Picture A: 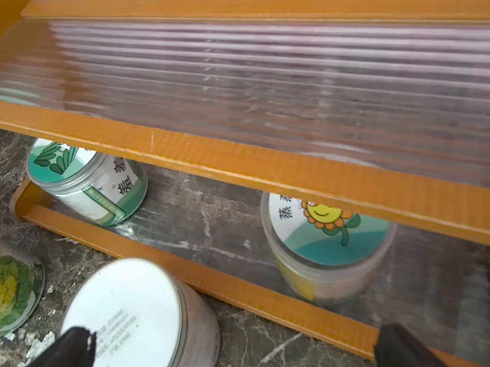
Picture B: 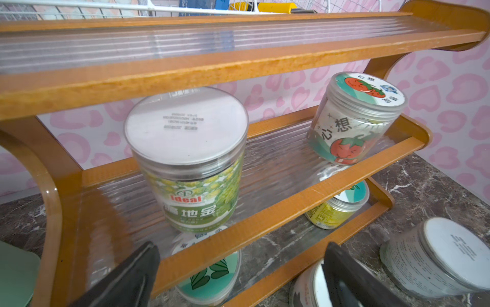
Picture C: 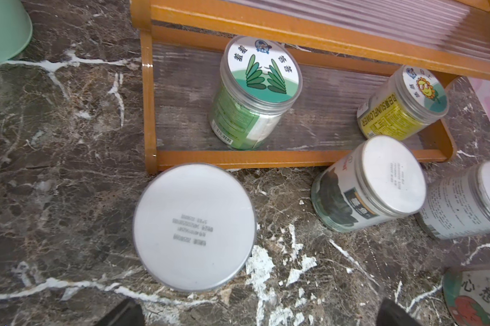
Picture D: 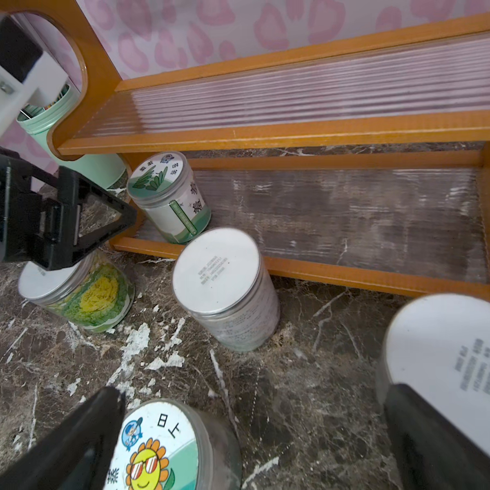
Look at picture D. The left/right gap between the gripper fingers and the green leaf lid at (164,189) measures 0.10 meters left.
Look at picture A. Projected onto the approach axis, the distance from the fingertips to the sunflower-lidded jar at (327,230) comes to 0.09 meters.
